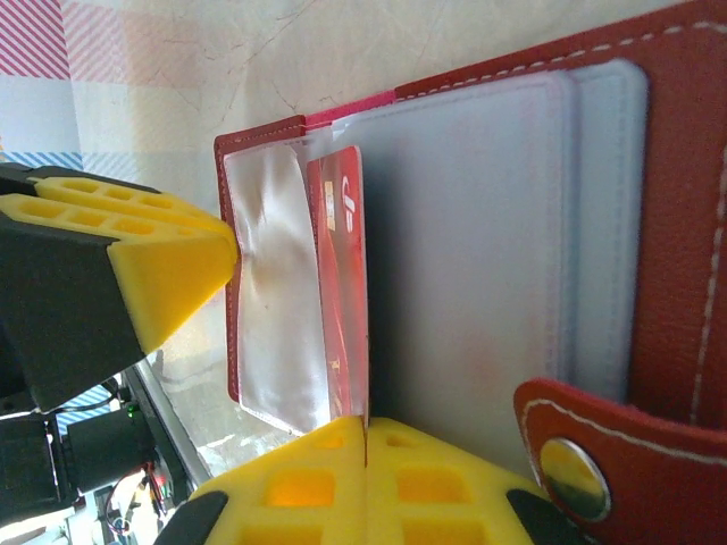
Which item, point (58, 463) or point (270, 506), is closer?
point (270, 506)

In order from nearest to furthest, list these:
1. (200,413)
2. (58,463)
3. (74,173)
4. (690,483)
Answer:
(690,483) < (74,173) < (200,413) < (58,463)

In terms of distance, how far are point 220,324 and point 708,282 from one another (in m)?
0.20

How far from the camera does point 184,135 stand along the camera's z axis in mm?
215

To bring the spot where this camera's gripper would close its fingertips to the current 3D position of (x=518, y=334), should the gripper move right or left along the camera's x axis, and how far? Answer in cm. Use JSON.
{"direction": "right", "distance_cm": 2.4}

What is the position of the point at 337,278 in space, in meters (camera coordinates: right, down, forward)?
(-0.005, 0.001, 0.101)

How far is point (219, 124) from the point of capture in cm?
17.7

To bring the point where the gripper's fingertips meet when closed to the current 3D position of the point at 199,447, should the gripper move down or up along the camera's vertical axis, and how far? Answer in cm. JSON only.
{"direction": "down", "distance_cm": 8.0}

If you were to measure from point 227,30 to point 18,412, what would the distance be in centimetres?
14.2

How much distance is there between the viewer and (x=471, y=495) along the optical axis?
0.209 ft

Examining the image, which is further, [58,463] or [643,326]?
[58,463]

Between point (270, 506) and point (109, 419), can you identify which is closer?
point (270, 506)

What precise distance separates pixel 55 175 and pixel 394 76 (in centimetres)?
12.7

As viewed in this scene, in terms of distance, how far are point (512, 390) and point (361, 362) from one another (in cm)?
3.1

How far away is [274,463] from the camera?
0.07m

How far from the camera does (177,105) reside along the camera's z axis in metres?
0.21

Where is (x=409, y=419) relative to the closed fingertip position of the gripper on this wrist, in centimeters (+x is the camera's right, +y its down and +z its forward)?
(1.0, -0.4, 0.3)

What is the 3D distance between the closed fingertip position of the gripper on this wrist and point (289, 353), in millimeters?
47

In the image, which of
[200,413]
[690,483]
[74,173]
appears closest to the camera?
[690,483]

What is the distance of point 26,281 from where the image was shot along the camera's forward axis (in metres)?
0.11

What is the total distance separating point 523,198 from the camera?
66 mm

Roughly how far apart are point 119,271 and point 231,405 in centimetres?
12.3

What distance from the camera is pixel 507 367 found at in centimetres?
7.3

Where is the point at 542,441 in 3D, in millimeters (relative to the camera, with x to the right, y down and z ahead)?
(25, 23, 60)

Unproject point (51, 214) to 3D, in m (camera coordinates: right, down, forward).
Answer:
(-0.087, -0.017, 0.126)

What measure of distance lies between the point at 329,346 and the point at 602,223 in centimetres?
6.9

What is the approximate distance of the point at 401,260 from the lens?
90 millimetres
